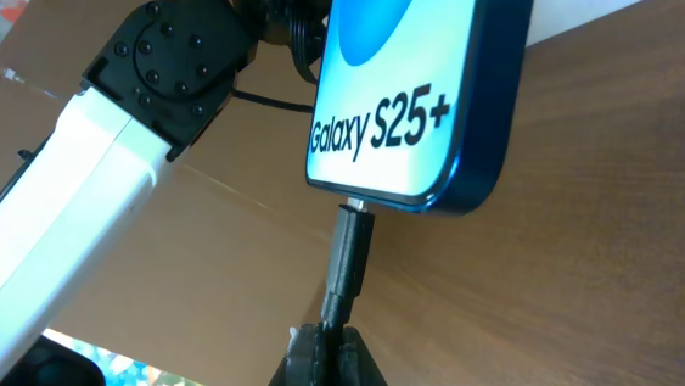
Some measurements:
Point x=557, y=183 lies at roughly 44.5 cm from the camera.
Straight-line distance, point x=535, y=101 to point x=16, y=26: 88.0 cm.
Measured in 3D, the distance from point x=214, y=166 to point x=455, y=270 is 52.6 cm.
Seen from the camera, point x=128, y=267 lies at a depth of 76.6 cm.
